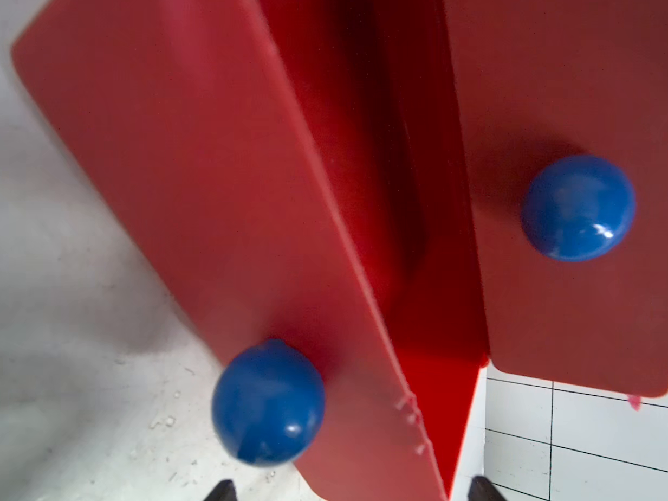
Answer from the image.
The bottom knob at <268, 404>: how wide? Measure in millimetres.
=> 29 mm.
